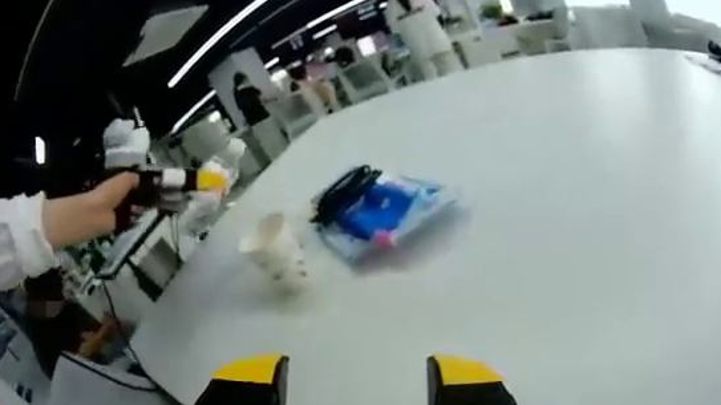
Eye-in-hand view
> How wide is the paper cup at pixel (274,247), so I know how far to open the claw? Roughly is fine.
About 0.05 meters.
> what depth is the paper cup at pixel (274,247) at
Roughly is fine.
Maybe 0.29 meters.
